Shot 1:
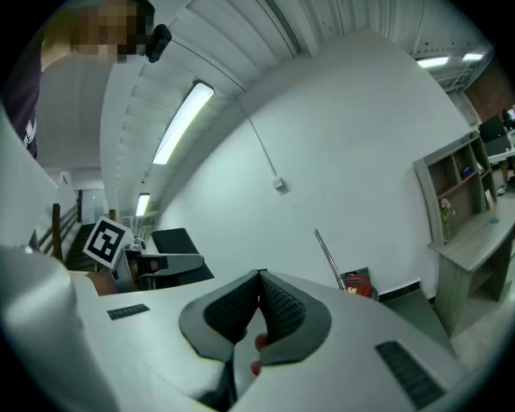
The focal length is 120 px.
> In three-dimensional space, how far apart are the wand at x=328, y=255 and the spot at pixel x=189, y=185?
2144 mm
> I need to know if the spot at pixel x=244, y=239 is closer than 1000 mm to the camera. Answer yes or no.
no
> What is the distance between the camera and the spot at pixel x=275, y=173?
1146 mm
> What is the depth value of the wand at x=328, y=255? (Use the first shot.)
681 mm
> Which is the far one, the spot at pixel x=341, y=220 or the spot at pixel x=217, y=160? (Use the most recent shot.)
the spot at pixel x=217, y=160
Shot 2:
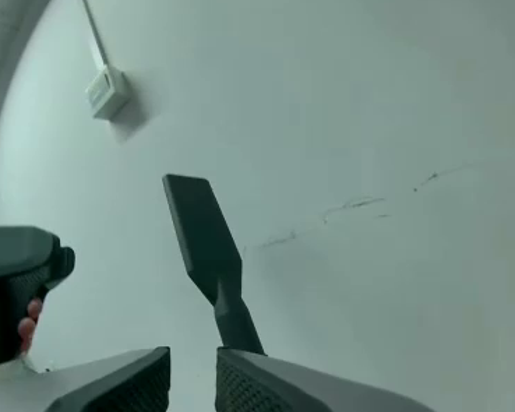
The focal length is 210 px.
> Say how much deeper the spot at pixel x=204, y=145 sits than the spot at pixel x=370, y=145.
61 mm
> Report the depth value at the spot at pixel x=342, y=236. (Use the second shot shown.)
313 mm
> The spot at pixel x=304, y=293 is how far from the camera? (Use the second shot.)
331 mm
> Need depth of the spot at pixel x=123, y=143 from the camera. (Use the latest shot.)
398 mm
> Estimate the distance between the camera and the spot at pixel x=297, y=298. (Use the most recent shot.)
333 mm
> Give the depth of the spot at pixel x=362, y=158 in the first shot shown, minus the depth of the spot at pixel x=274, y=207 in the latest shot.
410 mm
